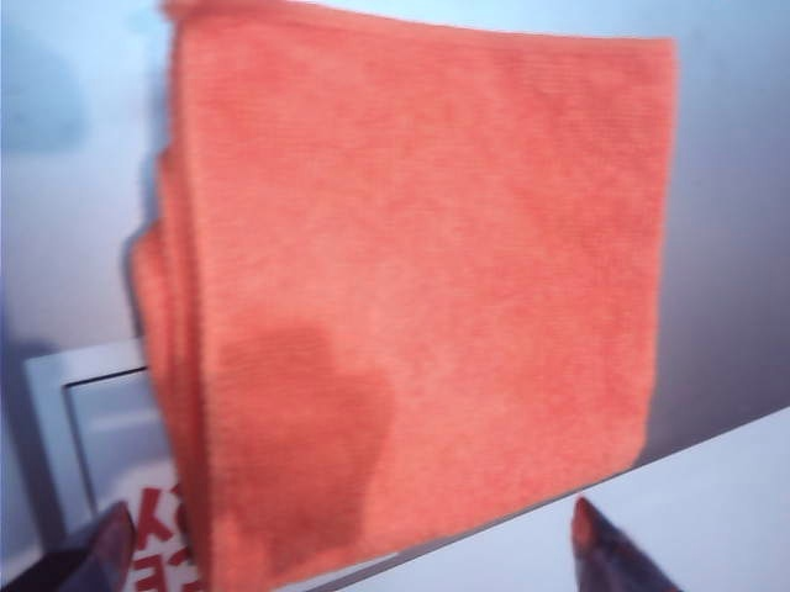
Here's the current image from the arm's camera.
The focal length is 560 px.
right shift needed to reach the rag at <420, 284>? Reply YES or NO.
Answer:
YES
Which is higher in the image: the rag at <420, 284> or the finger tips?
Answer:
the rag at <420, 284>
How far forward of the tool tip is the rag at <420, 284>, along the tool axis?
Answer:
7.9 cm
